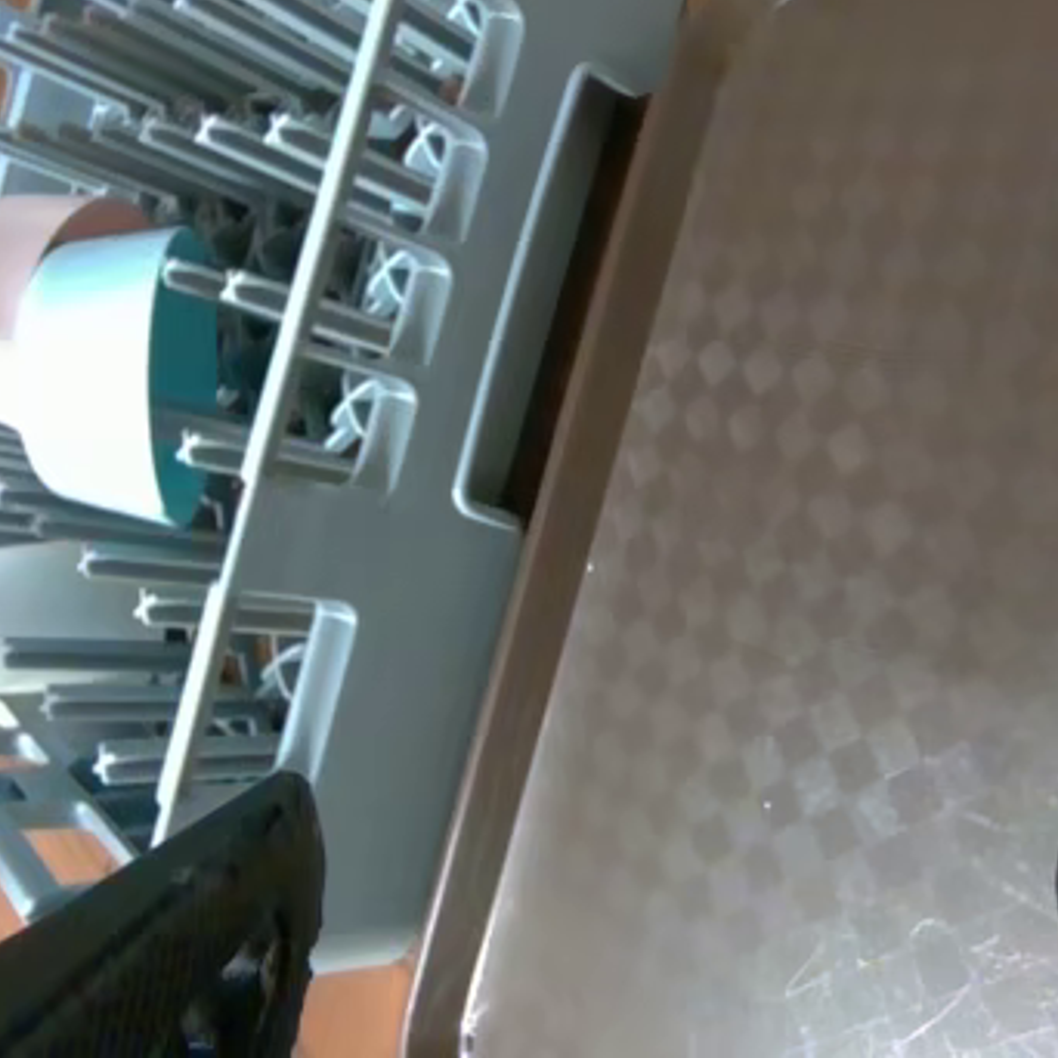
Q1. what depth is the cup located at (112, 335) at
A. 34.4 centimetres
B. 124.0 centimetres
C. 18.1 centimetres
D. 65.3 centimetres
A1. A. 34.4 centimetres

